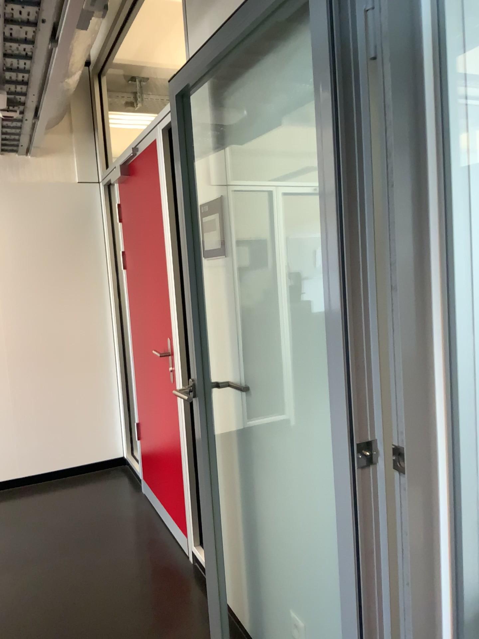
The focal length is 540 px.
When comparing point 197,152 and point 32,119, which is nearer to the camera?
point 197,152

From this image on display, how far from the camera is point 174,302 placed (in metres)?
1.84

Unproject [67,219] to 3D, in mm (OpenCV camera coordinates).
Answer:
(-1248, -706, 3861)

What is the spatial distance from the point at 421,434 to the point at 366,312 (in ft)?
0.85

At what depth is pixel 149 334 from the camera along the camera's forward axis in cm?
315

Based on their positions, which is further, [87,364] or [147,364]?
[87,364]

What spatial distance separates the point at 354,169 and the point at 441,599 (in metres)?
0.86

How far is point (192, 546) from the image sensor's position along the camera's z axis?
1978mm

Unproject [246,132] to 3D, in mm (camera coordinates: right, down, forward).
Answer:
(20, -570, 1648)

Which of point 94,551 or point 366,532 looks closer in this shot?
point 366,532

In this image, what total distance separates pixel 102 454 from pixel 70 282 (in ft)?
4.33

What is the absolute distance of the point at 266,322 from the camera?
1650 mm

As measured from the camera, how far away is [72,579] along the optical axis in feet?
8.46

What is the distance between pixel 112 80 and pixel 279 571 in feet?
11.9

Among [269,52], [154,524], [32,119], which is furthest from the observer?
[154,524]

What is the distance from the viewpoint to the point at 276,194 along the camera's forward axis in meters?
1.51

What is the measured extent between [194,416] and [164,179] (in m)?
0.82

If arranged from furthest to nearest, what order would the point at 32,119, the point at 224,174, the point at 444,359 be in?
the point at 32,119, the point at 224,174, the point at 444,359

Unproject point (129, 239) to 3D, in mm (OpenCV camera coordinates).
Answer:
(-664, -467, 3209)

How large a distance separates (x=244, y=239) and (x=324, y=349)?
21.2 inches

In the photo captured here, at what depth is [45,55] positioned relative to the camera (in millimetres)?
2082

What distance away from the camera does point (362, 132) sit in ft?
3.45

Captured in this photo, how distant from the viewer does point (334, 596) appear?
1.41 metres
